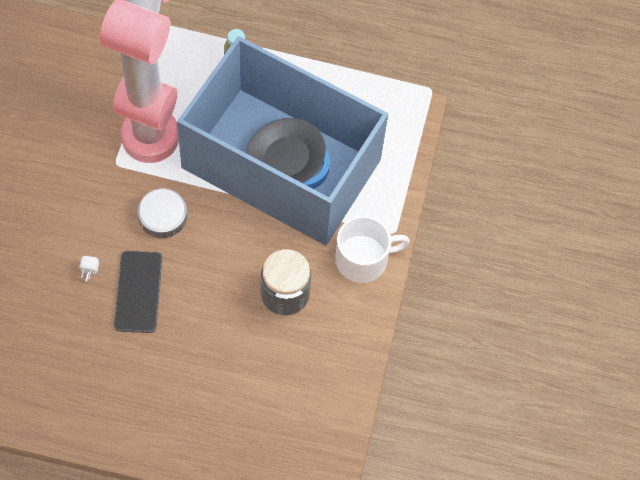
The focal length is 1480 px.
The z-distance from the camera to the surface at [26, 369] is 2.48 m.
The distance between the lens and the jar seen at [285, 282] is 2.45 m.
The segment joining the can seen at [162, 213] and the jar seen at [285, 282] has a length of 0.27 m.
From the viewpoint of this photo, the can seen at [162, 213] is 2.57 m away.
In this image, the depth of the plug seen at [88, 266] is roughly 2.53 m.
